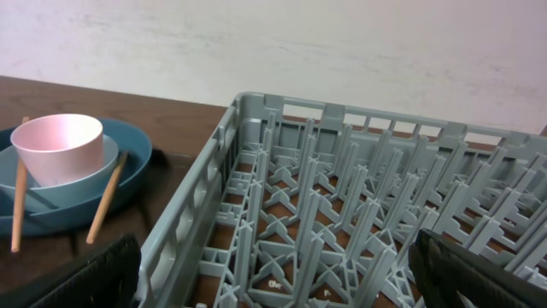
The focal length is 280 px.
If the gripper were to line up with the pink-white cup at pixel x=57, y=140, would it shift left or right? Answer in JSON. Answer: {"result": "left"}
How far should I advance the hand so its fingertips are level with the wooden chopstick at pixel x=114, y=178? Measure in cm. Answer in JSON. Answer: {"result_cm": 17.6}
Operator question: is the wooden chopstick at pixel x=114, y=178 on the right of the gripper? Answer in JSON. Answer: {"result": false}
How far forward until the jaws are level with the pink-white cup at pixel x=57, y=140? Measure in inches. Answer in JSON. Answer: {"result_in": 8.0}
